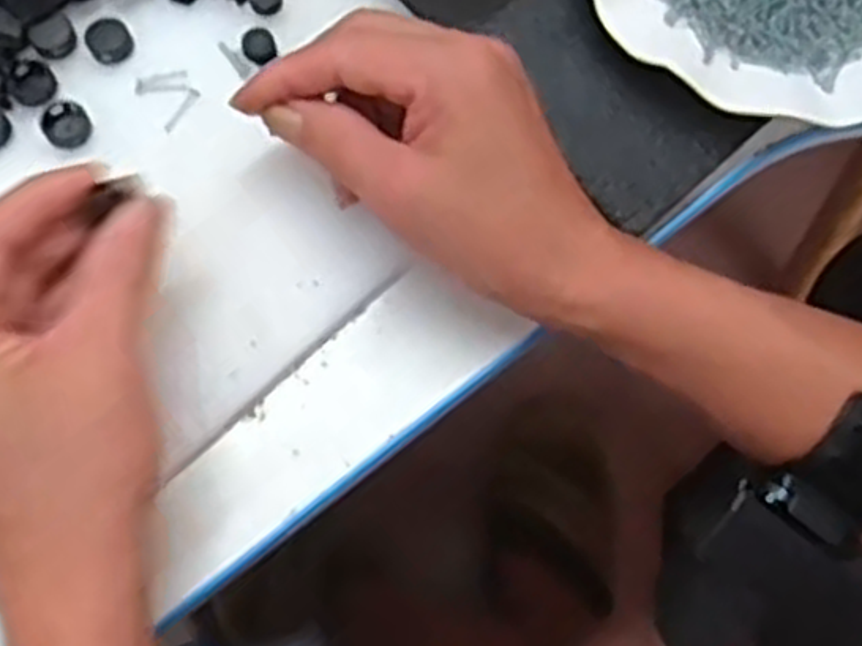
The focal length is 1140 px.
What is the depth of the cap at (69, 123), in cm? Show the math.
Edges: (39, 125), (92, 125)
Physical size: about 2.0 cm
Size in the image = 92 - 39 = 53 px
Depth = focal length * physical size / size in the image = 1140 * 2.0 / 53 = 43.0 cm
